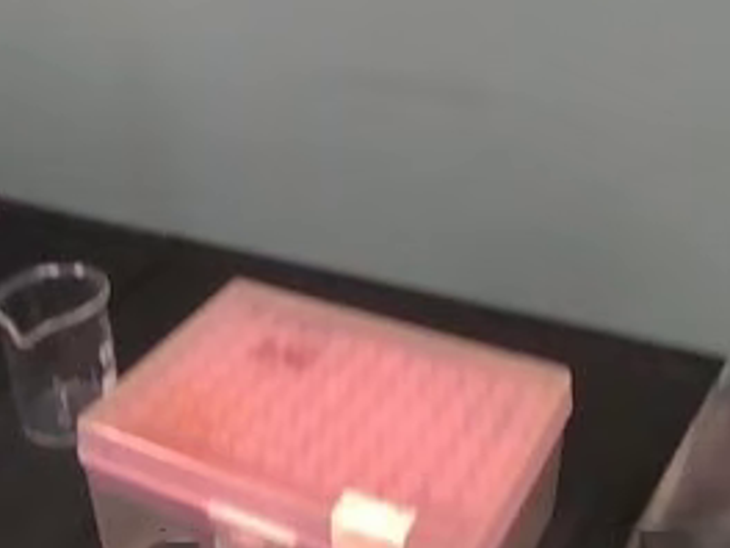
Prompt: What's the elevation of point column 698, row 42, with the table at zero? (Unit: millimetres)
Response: approximately 22 mm

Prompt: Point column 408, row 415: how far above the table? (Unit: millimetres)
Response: approximately 50 mm

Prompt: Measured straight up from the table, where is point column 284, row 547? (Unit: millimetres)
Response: approximately 44 mm

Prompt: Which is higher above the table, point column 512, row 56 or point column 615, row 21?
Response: point column 615, row 21

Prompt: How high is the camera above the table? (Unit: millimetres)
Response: approximately 250 mm

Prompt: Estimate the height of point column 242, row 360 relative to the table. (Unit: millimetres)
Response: approximately 52 mm

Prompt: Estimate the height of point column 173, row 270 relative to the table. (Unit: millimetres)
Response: approximately 0 mm

